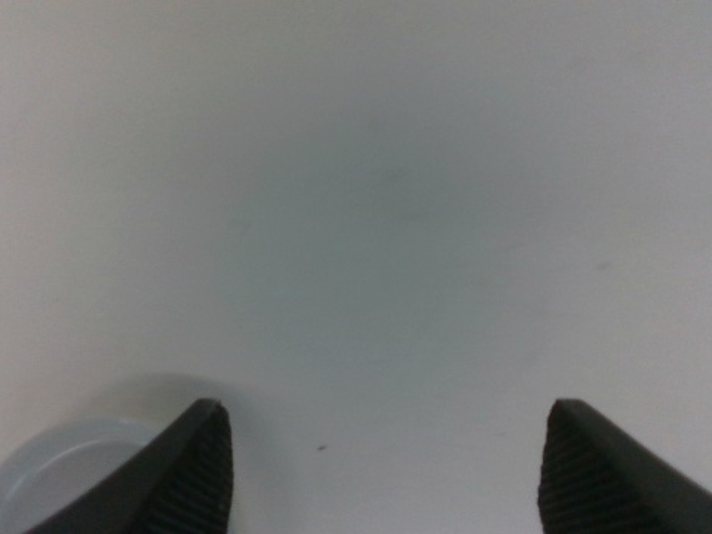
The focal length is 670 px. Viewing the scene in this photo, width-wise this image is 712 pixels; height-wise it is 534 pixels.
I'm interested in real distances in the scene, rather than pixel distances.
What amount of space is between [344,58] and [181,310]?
8.10 inches

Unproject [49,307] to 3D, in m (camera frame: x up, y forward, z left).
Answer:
(-0.029, 0.469, 0.216)

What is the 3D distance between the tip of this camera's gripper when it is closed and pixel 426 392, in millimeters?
262

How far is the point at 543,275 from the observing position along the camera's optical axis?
0.38 m

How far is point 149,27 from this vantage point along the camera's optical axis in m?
0.53

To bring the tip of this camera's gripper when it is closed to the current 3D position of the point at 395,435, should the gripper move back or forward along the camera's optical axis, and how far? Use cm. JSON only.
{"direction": "forward", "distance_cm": 25.5}

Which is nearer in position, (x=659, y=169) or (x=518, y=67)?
(x=659, y=169)

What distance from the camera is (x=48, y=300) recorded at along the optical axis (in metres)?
0.47

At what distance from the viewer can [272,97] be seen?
476 millimetres

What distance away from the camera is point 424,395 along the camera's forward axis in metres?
0.38

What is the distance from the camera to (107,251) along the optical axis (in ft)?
1.55

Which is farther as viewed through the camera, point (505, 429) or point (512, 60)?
point (512, 60)

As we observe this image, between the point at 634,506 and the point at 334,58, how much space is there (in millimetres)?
426

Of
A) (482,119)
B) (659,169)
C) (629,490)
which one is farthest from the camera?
(482,119)

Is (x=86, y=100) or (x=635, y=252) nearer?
(x=635, y=252)

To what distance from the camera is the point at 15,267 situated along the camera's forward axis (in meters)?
0.49

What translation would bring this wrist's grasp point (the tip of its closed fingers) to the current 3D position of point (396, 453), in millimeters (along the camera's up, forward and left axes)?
(-70, 252, -18)

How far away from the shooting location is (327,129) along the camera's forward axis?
1.486 feet

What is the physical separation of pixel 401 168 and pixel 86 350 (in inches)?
9.54

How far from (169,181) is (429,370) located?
0.23 m

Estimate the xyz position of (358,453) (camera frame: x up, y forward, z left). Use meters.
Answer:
(-0.105, 0.376, -0.001)

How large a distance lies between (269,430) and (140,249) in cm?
16.3

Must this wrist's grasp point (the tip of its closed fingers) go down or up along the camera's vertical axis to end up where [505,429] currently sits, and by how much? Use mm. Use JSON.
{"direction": "down", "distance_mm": 54}

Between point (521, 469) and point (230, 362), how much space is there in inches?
7.21

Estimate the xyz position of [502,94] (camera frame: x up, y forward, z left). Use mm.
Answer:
(107, 419, -90)

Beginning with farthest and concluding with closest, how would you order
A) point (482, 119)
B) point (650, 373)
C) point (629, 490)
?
point (482, 119)
point (650, 373)
point (629, 490)

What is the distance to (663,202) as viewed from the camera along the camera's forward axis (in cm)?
37.3
